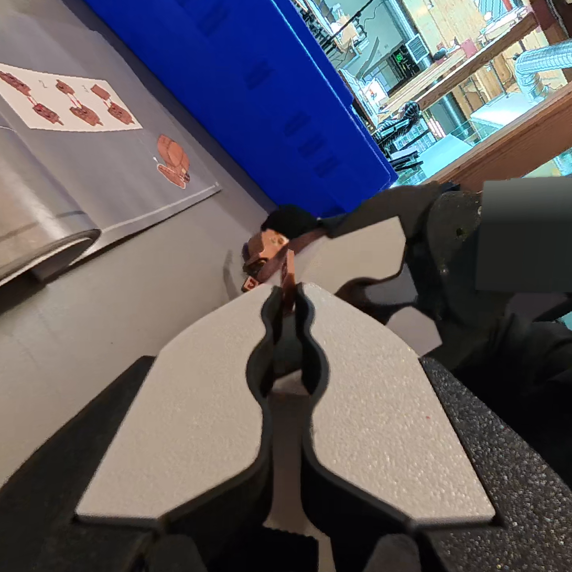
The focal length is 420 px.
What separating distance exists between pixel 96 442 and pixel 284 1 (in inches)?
21.10

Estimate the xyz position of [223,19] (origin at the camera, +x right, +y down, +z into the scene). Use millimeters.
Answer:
(-43, -184, 317)

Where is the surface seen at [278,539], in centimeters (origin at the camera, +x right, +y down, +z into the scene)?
(-0.3, 11.2, 17.5)

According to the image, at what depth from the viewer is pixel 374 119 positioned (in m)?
5.076

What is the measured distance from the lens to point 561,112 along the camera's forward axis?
5.258 feet

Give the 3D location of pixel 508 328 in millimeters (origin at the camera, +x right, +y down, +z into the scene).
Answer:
(242, 50, 451)

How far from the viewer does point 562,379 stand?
0.392m

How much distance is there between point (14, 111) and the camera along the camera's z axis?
187mm

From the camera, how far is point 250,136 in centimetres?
37.5

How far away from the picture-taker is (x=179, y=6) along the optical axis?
12.36 inches

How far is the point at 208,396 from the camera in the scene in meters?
0.082

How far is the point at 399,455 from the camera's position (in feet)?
0.227

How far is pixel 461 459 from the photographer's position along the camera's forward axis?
0.069m
